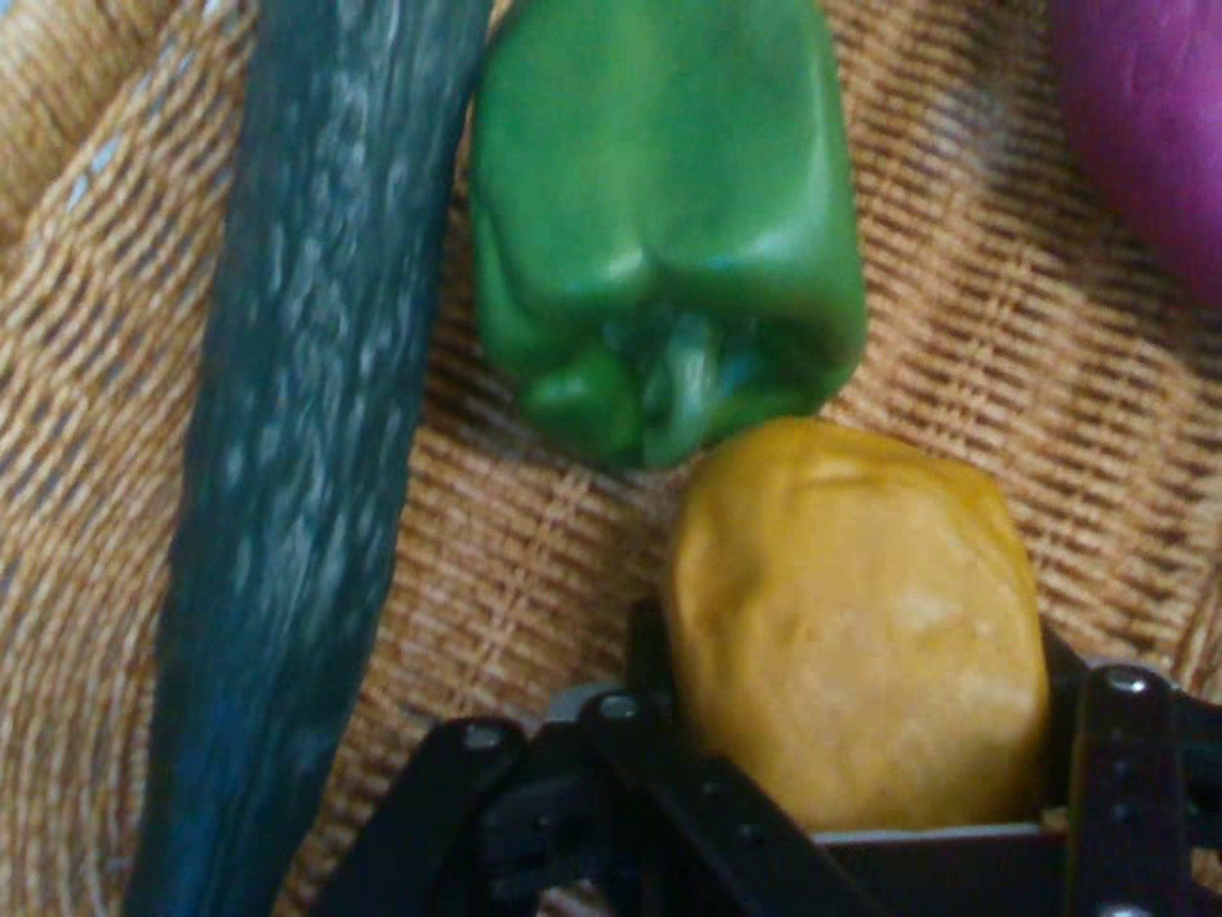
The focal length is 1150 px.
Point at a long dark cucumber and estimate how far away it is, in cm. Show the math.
Location: (308, 478)
Edge pixels: (188, 437), (408, 476)
Span in pixels = √((408 − 188)² + (476 − 437)²) = 223 px
Physical span ≈ 3.5 cm
Depth = focal length × physical span / span in pixels = 1150 × 3.5 / 223 = 18.0 cm
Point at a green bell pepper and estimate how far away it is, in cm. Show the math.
Location: (659, 213)
Edge pixels: (474, 242), (855, 217)
Span in pixels = √((855 − 474)² + (242 − 217)²) = 382 px
Physical span ≈ 6.0 cm
Depth = focal length × physical span / span in pixels = 1150 × 6.0 / 382 = 18.1 cm
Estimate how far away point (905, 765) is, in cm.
13.9
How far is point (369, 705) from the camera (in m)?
0.216
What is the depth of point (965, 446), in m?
0.222
